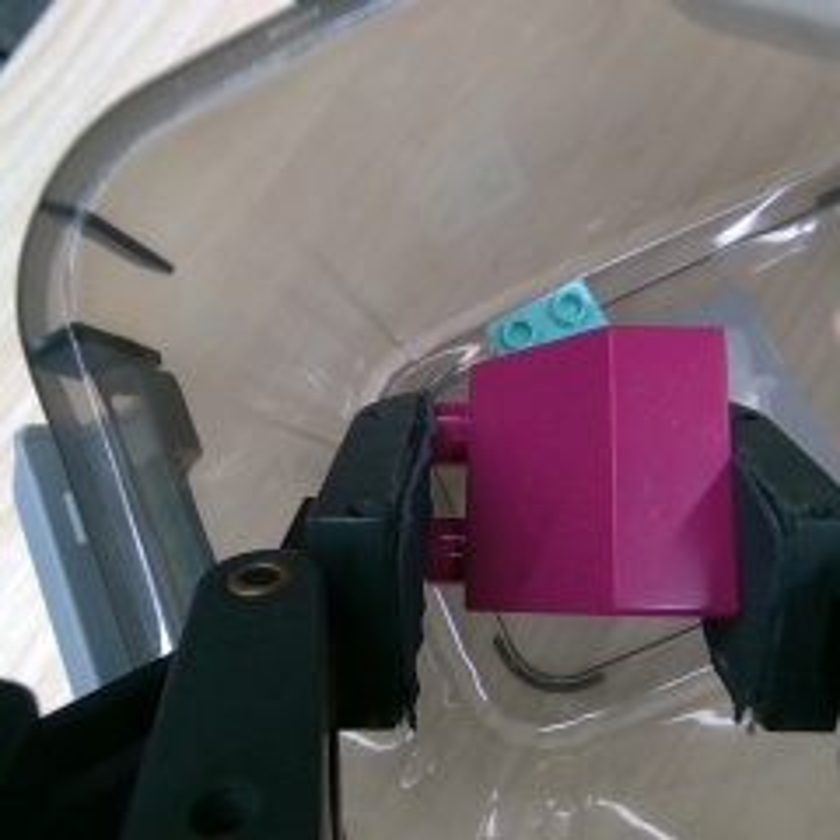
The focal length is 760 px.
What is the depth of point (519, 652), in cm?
22.7
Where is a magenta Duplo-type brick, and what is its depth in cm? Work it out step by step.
Pixel: (607, 474)
Edges: (584, 334), (584, 614)
Apparent span = 614 − 334 = 280 px
True span ≈ 3.4 cm
Distance = focal length × true span / apparent span = 760 × 3.4 / 280 = 9.2 cm
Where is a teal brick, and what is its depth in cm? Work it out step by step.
Pixel: (547, 320)
Edges: (487, 331), (594, 301)
Apparent span = √((594 − 487)² + (331 − 301)²) = 111 px
True span ≈ 3.2 cm
Distance = focal length × true span / apparent span = 760 × 3.2 / 111 = 21.9 cm
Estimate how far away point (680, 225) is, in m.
0.241
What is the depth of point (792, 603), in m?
0.076
